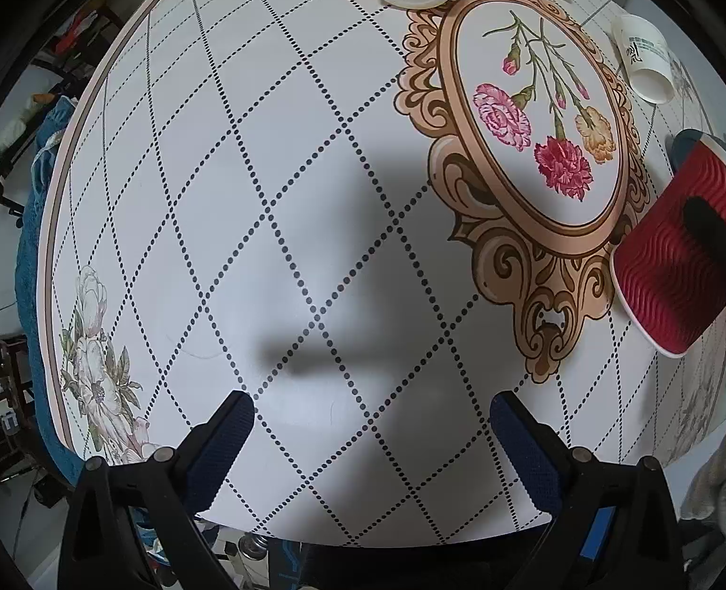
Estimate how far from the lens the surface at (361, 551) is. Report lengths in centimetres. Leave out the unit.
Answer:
15.7
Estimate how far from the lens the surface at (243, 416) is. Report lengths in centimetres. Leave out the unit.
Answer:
10.2
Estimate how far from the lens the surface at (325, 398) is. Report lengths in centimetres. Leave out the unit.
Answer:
14.8
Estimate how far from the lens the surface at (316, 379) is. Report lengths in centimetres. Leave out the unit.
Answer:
14.8
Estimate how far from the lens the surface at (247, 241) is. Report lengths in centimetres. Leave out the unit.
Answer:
14.5
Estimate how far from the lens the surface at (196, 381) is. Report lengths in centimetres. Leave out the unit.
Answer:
14.9
